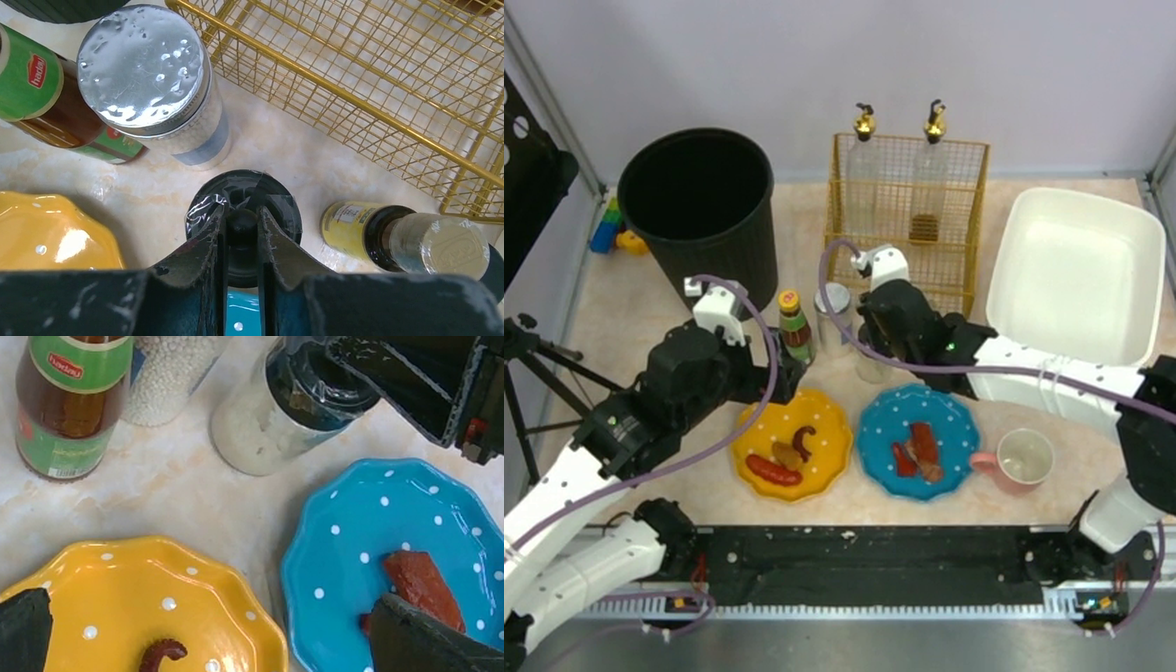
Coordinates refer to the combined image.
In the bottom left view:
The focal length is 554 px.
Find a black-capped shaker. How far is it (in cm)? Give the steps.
Pixel: (280, 395)
Endpoints: (266, 359), (330, 439)
Span in pixels = sqrt((330 - 266)^2 + (439 - 359)^2) = 102 px
Actual span ≈ 5.8 cm
Depth = focal length * actual span / span in pixels = 554 * 5.8 / 102 = 31.5 cm
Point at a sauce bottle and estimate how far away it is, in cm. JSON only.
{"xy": [75, 357], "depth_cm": 20.5}
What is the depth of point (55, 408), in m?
0.239
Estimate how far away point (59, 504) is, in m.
0.342
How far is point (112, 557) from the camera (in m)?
0.332
